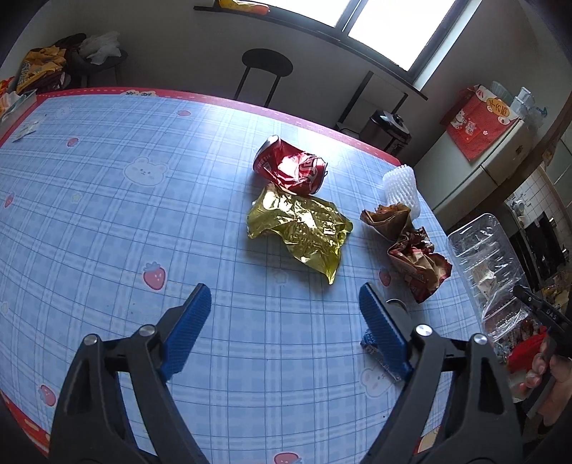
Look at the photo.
Query: Would the crushed red can at (299, 171) make it through a 80 mm-wide passage?
Result: no
Query: Can you tell how far the black stool at (272, 61) is from the camera?
Result: about 791 mm
Query: Which is farther out, the crushed red can at (299, 171) or the gold wrapper at (312, 229)?
Result: the crushed red can
